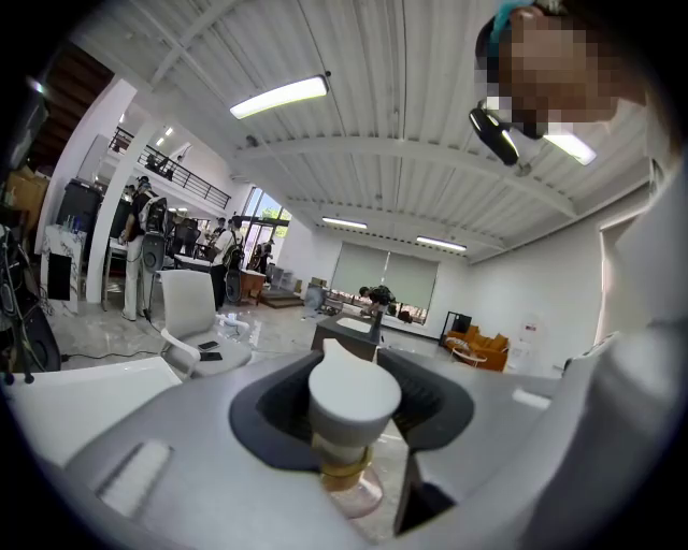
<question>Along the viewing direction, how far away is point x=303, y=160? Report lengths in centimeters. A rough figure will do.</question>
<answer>That's 232 cm.</answer>
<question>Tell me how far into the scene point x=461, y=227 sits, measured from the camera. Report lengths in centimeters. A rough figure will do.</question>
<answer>I'd estimate 305 cm.</answer>
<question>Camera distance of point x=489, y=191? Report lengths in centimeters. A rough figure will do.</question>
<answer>The depth is 177 cm.</answer>
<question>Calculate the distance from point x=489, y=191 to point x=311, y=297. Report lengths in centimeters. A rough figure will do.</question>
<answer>roughly 481 cm</answer>
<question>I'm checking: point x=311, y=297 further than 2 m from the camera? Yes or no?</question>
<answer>Yes</answer>
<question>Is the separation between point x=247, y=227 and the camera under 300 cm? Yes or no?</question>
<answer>No</answer>
